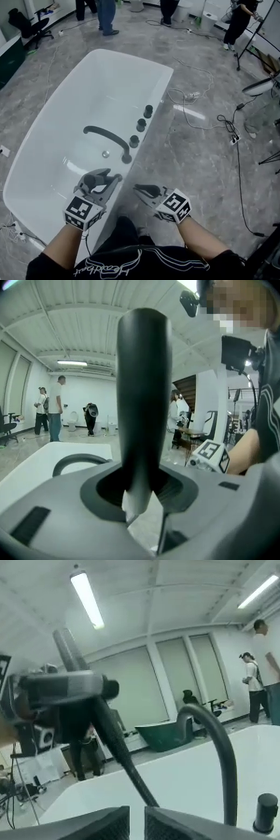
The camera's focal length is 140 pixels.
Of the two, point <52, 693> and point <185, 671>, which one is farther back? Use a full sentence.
Of point <52, 693> and point <185, 671>, the one sitting further away is point <185, 671>.
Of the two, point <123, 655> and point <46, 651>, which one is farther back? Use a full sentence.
Of point <123, 655> and point <46, 651>, the one sitting further away is point <123, 655>.
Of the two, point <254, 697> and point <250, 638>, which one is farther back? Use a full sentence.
Of point <254, 697> and point <250, 638>, the one sitting further away is point <250, 638>.
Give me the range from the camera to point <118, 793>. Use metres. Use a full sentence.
Relative to the camera, point <118, 793> sits at a depth of 0.73m.
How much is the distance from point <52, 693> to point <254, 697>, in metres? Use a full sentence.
Between point <52, 693> and point <254, 697>, the distance is 3.81m.
